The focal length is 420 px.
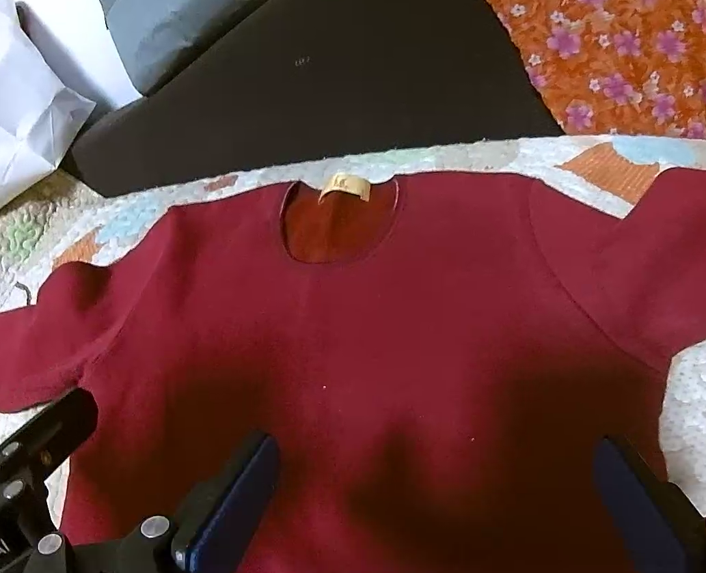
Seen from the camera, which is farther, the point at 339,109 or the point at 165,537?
the point at 339,109

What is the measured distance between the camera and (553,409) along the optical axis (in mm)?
178

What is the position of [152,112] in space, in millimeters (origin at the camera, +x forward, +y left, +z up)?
(458, 259, 219)

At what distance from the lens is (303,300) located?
0.277 m

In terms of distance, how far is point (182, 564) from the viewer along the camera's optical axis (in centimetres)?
6.4

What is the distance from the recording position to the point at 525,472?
0.163 meters

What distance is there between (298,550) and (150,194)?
45.4cm

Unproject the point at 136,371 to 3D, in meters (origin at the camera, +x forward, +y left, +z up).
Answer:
(0.262, 0.153, -0.055)

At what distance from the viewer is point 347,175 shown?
340mm

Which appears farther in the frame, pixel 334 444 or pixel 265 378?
pixel 265 378

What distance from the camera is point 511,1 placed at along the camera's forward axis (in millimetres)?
299

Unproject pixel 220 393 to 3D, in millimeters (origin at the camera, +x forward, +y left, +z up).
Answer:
(243, 82, -62)

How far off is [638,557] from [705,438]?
0.476 feet

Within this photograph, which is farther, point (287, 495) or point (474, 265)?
point (474, 265)

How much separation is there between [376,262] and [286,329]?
7.5 cm

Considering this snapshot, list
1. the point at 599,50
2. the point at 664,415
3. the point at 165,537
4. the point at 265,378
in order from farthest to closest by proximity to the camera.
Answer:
the point at 599,50, the point at 265,378, the point at 664,415, the point at 165,537

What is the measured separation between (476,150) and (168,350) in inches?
12.55

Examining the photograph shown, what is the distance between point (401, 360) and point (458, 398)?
0.128ft

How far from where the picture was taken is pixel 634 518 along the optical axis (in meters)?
0.069

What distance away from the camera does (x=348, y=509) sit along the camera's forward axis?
17.6 centimetres

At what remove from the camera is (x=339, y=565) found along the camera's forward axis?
15.8 cm

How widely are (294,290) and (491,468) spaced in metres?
0.171

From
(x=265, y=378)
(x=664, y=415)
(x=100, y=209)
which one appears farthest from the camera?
(x=100, y=209)
